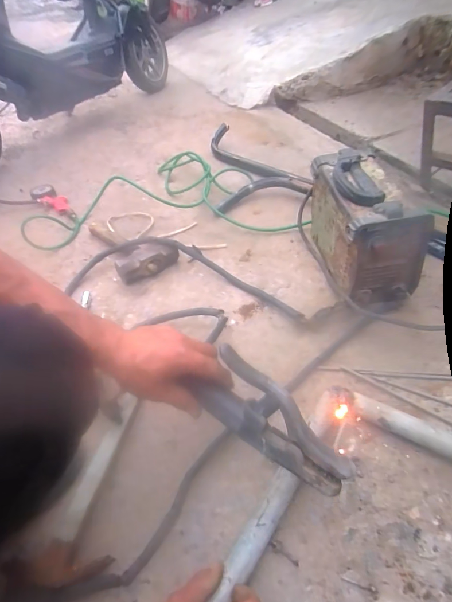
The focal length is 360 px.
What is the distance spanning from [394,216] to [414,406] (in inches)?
11.97

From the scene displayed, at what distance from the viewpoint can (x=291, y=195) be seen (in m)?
1.026

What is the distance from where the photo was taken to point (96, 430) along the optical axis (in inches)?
21.43

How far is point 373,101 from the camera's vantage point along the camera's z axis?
1627mm

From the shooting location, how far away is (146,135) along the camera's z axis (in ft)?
5.159

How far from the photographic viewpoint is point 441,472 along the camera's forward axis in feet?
1.589

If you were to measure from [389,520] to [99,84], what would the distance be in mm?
1723

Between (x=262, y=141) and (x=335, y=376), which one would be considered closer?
(x=335, y=376)

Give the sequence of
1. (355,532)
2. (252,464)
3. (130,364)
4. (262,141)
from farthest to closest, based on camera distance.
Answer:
(262,141), (252,464), (355,532), (130,364)

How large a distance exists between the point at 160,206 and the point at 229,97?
3.313ft

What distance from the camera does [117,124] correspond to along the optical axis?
5.592ft

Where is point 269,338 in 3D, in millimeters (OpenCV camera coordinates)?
(83, 71, 672)

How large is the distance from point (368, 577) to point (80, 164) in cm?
149.8

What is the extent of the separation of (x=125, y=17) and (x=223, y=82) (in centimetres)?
57.9

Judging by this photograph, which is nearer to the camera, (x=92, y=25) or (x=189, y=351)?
(x=189, y=351)

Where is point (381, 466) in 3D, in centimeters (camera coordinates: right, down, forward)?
(21.6, 23.1, 49.6)

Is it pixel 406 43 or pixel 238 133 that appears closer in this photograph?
pixel 238 133

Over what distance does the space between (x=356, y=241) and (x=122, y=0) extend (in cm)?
189.5

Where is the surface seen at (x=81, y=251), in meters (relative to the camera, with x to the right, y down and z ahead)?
(-0.382, -0.130, 0.946)

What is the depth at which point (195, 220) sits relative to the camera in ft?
3.323

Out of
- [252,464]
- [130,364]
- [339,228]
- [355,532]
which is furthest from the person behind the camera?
[339,228]

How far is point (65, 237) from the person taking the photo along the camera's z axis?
1.021m

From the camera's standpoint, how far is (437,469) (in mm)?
487
